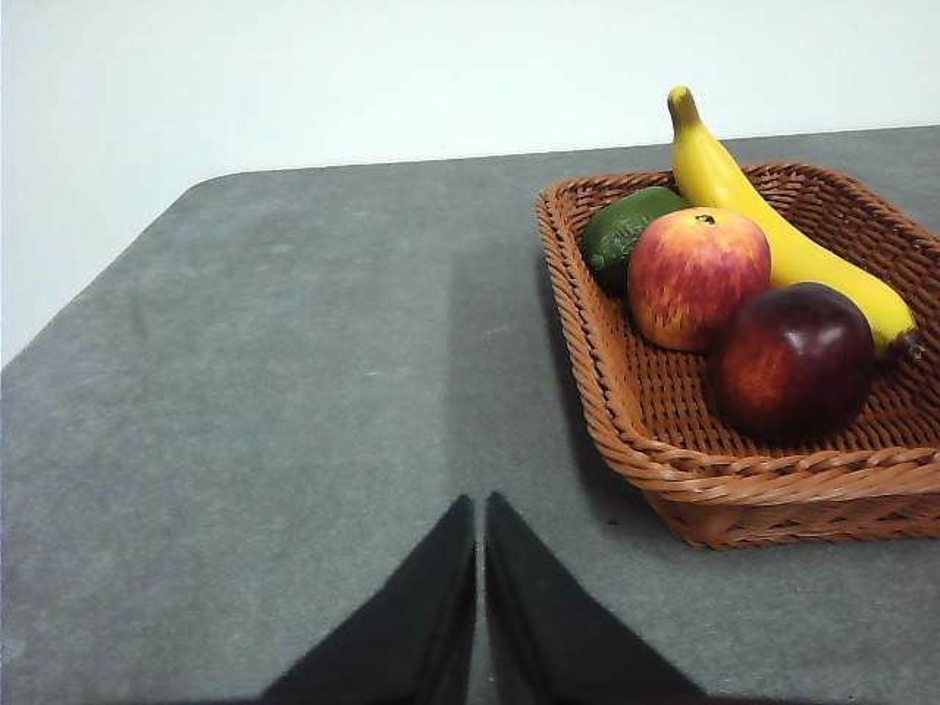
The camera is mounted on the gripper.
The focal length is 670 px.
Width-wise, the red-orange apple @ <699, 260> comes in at 67 millimetres.
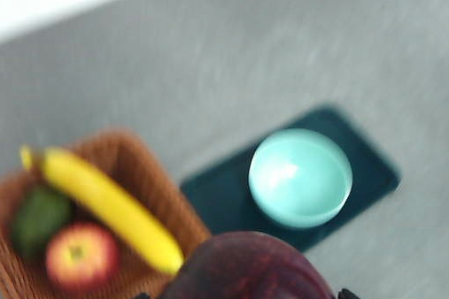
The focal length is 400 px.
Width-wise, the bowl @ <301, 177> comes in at 121 millimetres.
